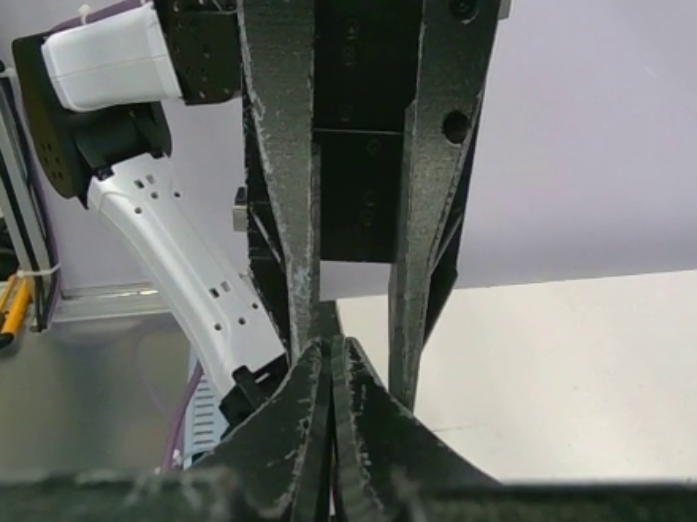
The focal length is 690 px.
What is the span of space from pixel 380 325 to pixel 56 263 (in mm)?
379

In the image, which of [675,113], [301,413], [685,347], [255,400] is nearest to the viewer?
[301,413]

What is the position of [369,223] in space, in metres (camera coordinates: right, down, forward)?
(0.007, -0.012, 0.228)

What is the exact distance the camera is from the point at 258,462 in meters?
0.081

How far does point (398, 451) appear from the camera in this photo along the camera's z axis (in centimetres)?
8.5

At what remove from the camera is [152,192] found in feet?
1.701

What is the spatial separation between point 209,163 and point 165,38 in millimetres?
379

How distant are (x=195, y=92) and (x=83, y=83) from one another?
0.137m

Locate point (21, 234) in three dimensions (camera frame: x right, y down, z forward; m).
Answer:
(-0.356, -0.028, 0.735)

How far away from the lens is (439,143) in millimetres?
194

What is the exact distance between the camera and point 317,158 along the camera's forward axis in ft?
0.656

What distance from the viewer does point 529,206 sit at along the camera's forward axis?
83.1 centimetres

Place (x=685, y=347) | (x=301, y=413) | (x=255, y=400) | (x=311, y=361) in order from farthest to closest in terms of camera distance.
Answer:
(x=685, y=347) > (x=255, y=400) > (x=311, y=361) > (x=301, y=413)

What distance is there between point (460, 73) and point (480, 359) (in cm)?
55.7

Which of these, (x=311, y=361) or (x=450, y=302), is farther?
(x=450, y=302)

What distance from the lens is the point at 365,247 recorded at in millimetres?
234

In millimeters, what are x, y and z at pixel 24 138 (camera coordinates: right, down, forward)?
(-327, -124, 683)

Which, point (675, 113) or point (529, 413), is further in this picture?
point (675, 113)

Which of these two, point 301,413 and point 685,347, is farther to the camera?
point 685,347

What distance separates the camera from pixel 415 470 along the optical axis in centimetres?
7.8

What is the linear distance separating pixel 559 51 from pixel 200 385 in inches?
20.15

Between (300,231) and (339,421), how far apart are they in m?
0.096

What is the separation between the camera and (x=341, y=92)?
0.206 meters
